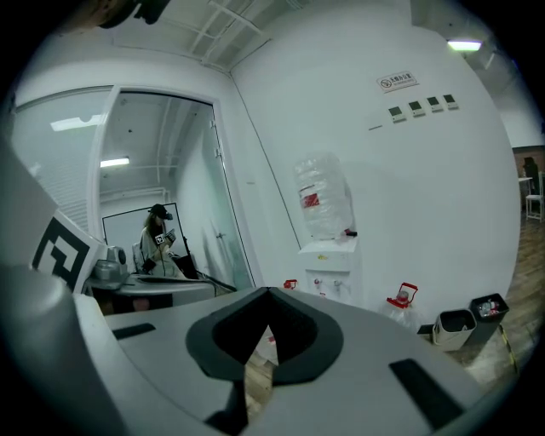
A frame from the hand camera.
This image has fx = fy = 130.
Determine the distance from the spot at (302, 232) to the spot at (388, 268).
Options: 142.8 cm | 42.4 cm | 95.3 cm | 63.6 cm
63.6 cm
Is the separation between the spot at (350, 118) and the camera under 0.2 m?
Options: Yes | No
No
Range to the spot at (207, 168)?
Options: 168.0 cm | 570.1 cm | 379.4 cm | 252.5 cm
168.0 cm
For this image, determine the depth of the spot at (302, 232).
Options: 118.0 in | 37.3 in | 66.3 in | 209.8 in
37.3 in
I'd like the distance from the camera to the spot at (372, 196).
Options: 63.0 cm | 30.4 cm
63.0 cm
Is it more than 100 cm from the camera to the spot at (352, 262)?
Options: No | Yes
No
